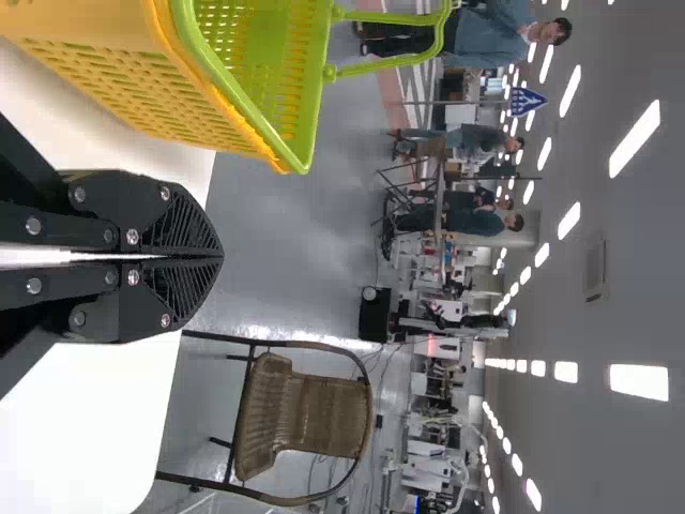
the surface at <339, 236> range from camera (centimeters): 377
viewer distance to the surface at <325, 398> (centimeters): 181
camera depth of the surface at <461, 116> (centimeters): 730
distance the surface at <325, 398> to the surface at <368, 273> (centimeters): 315
